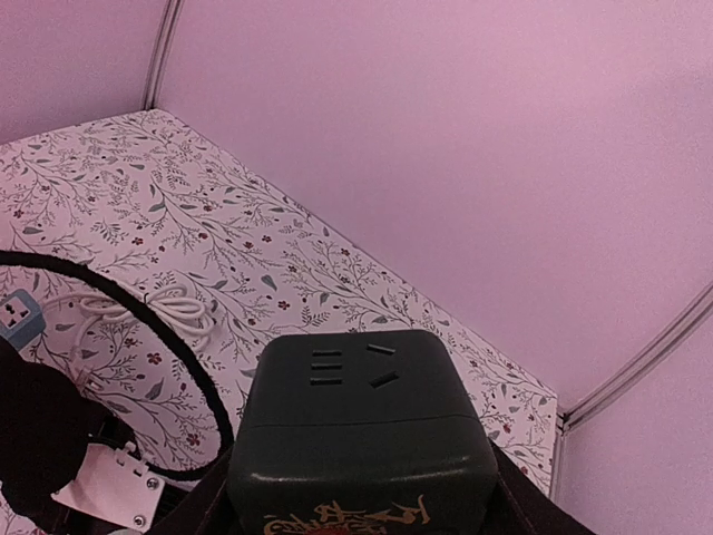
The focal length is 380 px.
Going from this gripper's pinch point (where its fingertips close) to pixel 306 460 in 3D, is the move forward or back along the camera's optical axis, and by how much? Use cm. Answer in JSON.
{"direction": "back", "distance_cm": 2.7}

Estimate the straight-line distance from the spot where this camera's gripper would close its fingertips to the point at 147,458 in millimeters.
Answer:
318

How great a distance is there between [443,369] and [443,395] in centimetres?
1.1

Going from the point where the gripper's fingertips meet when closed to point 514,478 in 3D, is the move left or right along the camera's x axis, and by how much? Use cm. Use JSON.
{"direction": "right", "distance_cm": 3.3}

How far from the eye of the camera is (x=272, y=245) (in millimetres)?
613

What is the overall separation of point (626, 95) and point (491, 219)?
0.953 feet

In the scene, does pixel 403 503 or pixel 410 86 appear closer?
pixel 403 503

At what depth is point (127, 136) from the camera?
2.172 ft

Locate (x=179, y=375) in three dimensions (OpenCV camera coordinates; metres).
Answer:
(-0.199, 0.122, 0.379)

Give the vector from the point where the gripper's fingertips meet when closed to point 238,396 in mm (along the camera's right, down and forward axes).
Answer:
(-135, 95, 302)

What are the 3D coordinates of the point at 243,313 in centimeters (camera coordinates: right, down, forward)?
(-15.2, 6.5, 48.4)

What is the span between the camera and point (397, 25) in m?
0.514

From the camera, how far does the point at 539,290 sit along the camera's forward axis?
585 millimetres

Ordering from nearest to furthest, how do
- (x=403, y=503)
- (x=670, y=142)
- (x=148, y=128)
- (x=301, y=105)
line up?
(x=403, y=503) → (x=670, y=142) → (x=301, y=105) → (x=148, y=128)

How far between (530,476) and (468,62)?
624 millimetres

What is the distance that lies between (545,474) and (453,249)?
1.322ft

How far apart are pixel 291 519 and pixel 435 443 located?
33 mm

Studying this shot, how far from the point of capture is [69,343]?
33.2 centimetres

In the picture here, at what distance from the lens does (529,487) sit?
6.5 cm

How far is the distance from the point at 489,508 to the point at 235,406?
0.366 m

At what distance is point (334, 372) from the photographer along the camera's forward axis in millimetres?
93

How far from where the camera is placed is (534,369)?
645 millimetres

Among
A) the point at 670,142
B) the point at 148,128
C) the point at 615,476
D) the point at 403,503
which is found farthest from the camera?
the point at 148,128

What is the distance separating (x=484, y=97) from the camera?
0.506 meters

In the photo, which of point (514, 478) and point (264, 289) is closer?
point (514, 478)

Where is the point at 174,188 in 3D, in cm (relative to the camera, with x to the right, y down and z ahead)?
(-32.4, -13.4, 60.7)

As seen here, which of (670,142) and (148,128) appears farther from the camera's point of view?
(148,128)
